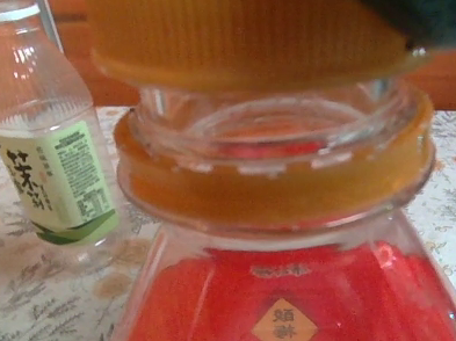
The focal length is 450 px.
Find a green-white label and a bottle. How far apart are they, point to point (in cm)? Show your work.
Green-white label: pixel (56, 171), depth ≈ 30.4 cm
Bottle: pixel (37, 110), depth ≈ 29.0 cm
Difference across the image ≈ 3.7 cm
Depth difference = 30.4 - 29.0 = 1.4 cm
Distance = √(difference across the image² + depth difference²) = √(3.7² + 1.4²) = 4.0 cm
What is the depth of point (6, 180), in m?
0.510
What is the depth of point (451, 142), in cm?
52.0
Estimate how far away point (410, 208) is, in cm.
40.7
